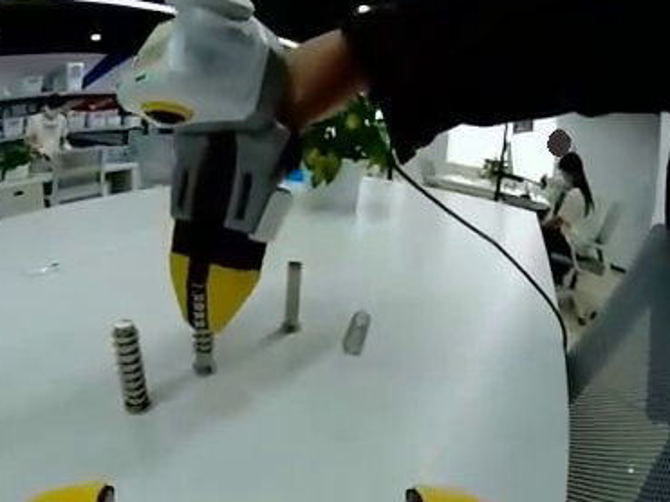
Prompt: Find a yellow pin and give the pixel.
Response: not in view

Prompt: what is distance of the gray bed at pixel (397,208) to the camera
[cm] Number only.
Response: no gray bed in this image

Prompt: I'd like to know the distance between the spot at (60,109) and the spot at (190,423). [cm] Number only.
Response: 585.9

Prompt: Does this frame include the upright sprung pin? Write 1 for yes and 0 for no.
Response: 1

